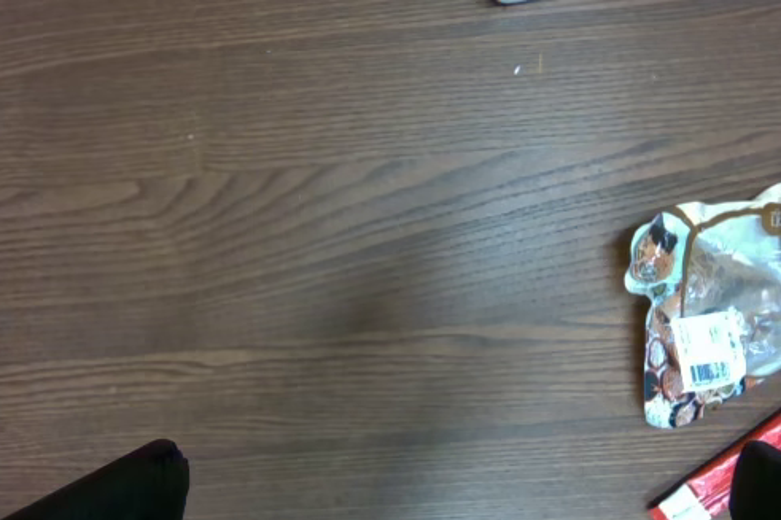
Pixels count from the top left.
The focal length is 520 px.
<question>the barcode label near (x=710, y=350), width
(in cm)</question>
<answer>4.4 centimetres</answer>
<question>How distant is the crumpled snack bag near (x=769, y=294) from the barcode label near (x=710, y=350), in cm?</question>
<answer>5.5 centimetres</answer>
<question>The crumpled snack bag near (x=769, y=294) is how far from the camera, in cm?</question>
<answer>34.2 centimetres</answer>
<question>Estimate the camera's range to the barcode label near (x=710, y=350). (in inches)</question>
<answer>13.3 inches</answer>
